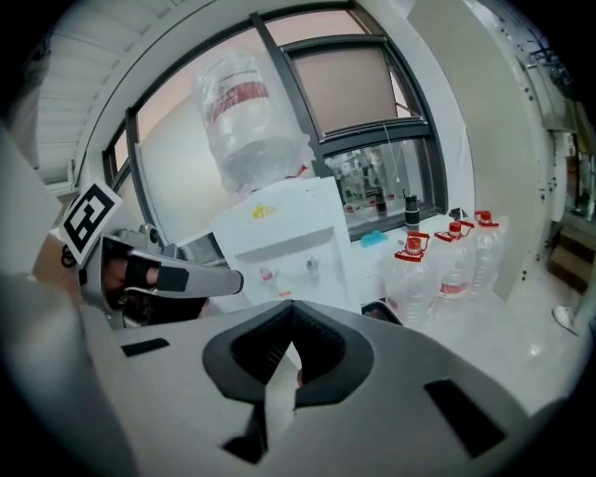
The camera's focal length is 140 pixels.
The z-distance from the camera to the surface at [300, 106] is 69.3 cm.
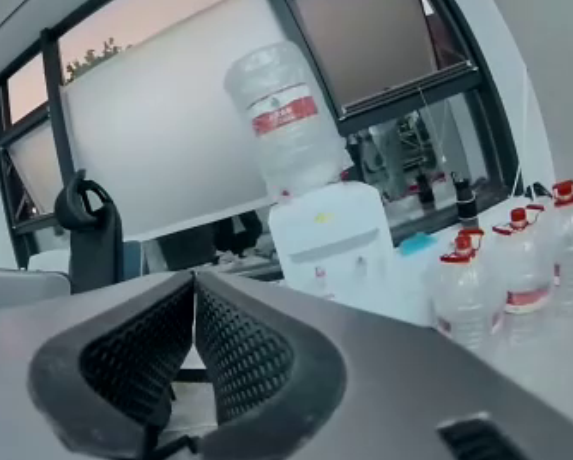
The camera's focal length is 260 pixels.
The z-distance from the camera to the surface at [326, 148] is 72.4 cm.
